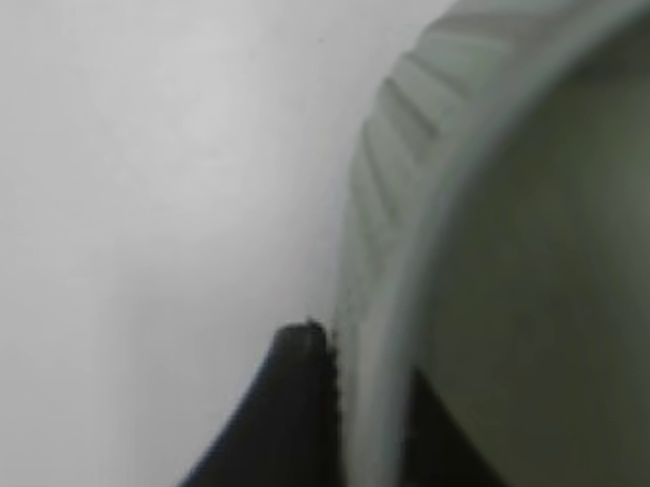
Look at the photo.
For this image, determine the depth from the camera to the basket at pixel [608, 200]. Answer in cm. 15.8
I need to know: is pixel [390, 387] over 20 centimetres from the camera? no
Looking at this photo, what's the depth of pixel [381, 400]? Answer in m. 0.099
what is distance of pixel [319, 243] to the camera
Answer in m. 0.231
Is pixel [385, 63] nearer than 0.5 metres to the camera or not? yes
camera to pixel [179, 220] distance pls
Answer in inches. 9.1
